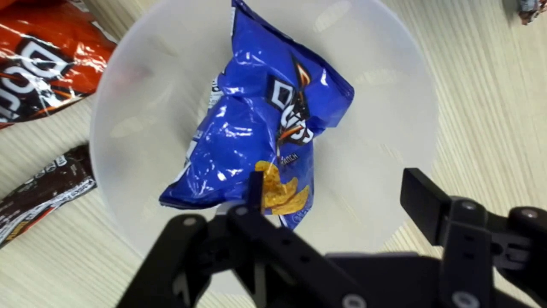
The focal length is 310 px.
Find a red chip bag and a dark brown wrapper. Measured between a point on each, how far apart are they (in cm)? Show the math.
Red chip bag: pixel (46, 55), depth ~ 17.7 cm
Dark brown wrapper: pixel (46, 188), depth ~ 23.4 cm
Difference across the image ~ 9.1 cm
Depth difference = 23.4 - 17.7 = 5.7 cm
Total distance = sqrt(difference across the image**2 + depth difference**2) = sqrt(9.1**2 + 5.7**2) = 10.7 cm
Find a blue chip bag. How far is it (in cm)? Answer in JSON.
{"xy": [256, 111], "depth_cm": 16.8}
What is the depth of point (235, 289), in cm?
20.7
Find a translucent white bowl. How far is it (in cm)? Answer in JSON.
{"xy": [385, 128], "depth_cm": 24.2}
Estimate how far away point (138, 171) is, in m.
0.203
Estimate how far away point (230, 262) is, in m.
0.119
